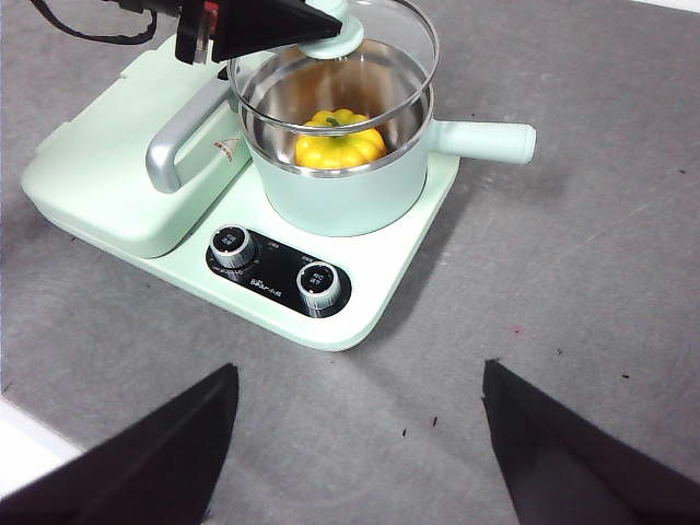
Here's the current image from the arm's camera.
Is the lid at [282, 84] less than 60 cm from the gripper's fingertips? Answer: yep
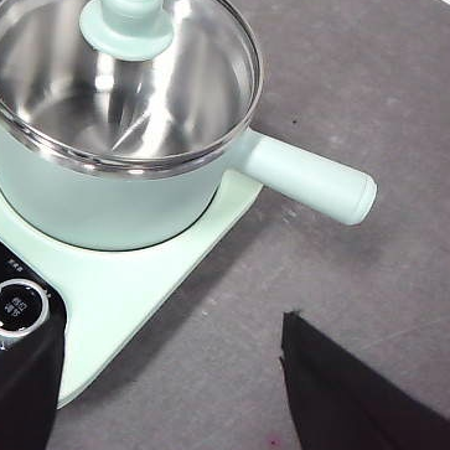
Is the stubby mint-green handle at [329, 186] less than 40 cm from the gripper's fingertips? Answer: yep
